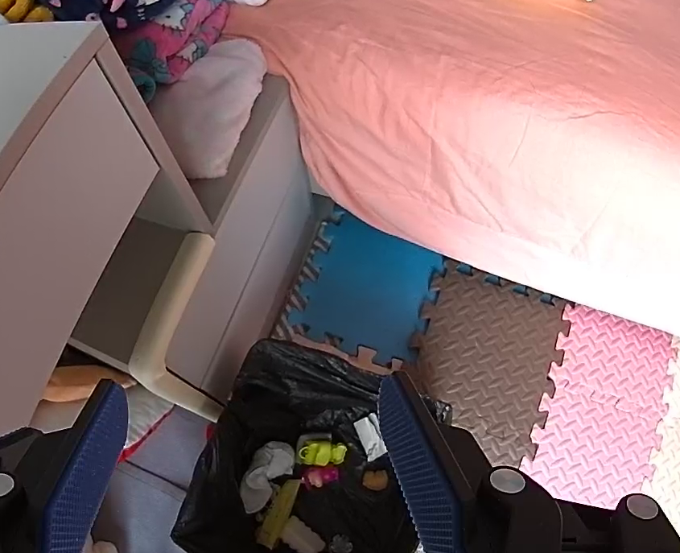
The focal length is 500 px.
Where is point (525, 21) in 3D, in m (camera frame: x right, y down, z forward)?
(0.308, -0.389, 0.666)

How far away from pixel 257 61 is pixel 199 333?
0.391m

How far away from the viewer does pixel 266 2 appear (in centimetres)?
68.4

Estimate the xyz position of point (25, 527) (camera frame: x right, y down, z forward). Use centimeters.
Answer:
(-4.9, 4.2, 6.1)

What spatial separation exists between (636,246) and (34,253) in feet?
2.679

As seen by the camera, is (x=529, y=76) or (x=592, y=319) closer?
(x=529, y=76)

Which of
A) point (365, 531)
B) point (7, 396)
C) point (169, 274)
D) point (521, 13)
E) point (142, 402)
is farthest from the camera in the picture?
point (142, 402)

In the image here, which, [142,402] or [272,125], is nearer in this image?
[272,125]

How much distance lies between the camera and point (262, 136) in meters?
0.665

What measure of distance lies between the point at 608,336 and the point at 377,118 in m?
0.660

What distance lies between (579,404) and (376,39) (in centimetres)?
75.5

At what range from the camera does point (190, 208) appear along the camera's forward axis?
532 mm

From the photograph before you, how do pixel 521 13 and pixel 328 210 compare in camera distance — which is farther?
pixel 328 210

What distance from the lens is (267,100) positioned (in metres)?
0.674

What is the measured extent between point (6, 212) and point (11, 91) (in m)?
0.091

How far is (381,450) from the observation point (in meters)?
0.841

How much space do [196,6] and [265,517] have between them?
82.3cm

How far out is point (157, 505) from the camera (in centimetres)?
84.4

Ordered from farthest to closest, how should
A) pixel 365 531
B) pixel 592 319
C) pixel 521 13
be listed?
pixel 592 319 → pixel 365 531 → pixel 521 13

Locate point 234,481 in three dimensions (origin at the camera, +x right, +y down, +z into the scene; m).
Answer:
(-0.161, 0.335, 0.742)

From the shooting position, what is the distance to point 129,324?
1.776 feet

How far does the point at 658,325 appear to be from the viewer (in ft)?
2.822

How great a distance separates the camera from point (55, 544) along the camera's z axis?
0.063 m
